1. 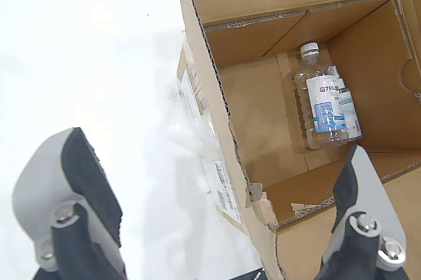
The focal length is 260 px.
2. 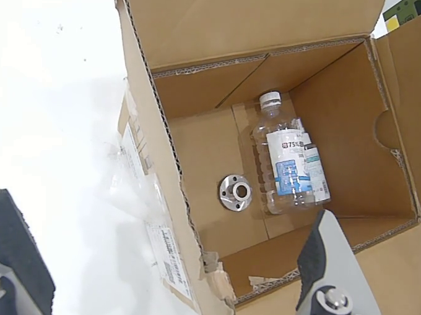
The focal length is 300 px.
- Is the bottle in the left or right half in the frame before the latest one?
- Right
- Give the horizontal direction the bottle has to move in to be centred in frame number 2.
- Left
